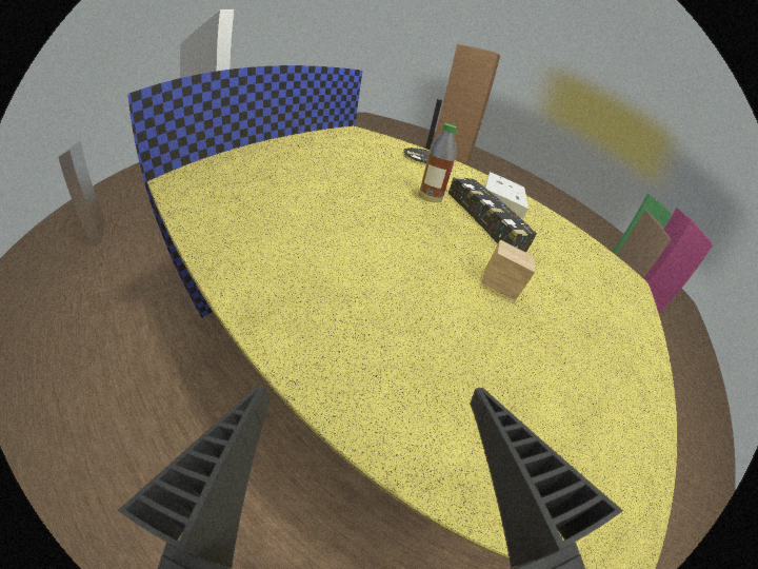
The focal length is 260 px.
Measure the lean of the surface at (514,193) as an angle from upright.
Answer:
around 89 degrees
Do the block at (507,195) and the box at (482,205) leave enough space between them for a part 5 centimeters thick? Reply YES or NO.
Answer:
NO
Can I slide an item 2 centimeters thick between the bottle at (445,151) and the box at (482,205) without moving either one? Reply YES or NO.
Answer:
YES
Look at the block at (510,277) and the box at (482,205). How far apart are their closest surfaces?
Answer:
around 8 centimeters
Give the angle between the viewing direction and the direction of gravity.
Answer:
around 45 degrees
